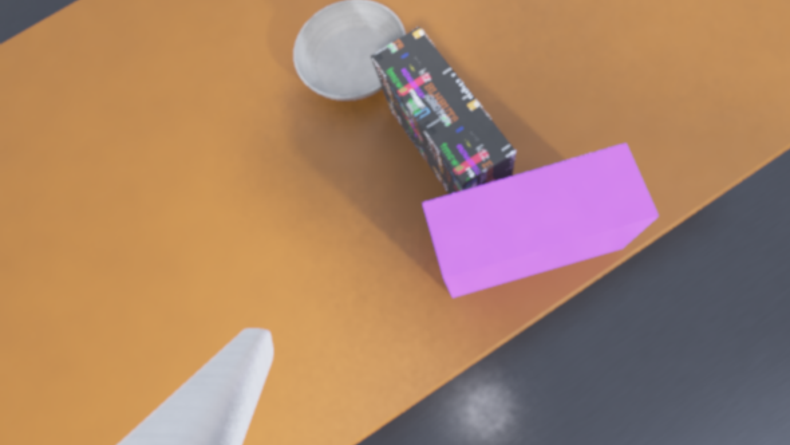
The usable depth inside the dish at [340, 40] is 2.0 centimetres.
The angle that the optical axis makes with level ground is 71 degrees.
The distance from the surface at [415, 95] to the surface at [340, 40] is 15.4 centimetres.
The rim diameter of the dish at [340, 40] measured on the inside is 9.6 centimetres.
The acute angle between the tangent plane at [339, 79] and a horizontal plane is 0 degrees.
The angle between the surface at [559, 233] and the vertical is 90 degrees.
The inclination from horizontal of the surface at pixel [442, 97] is 0 degrees.
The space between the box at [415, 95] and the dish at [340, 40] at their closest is 1.0 centimetres.
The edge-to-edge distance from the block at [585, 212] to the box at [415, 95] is 0.5 centimetres.
